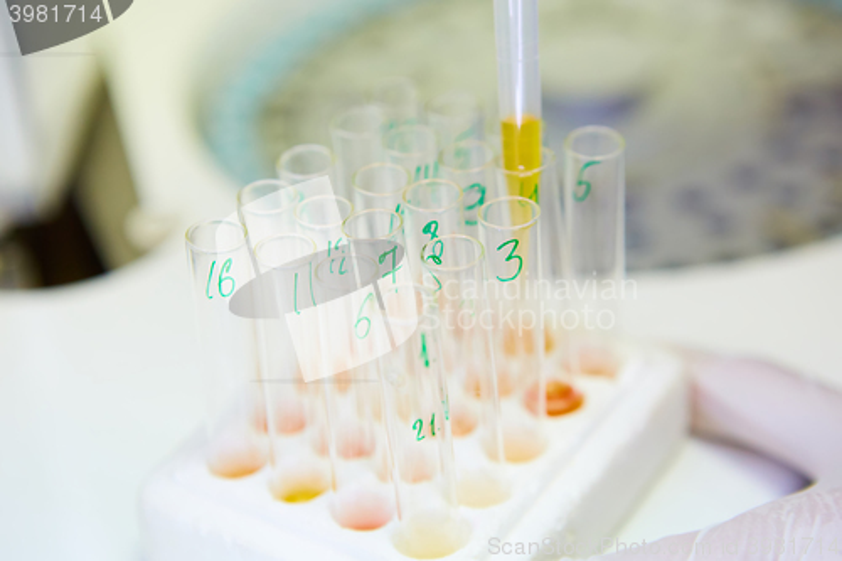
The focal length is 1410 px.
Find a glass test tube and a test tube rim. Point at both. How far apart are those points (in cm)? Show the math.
Glass test tube: at (352, 393), depth ≈ 31.4 cm
Test tube rim: at (541, 169), depth ≈ 30.2 cm
Offset in the image plane ≈ 6.4 cm
Depth offset = 31.4 − 30.2 = 1.2 cm
Straight-line distance = √(offset in the image plane² + depth offset²) = √(6.4² + 1.2²) = 6.5 cm
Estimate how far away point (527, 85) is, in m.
0.293
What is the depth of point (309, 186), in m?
0.308
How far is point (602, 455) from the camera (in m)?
0.309
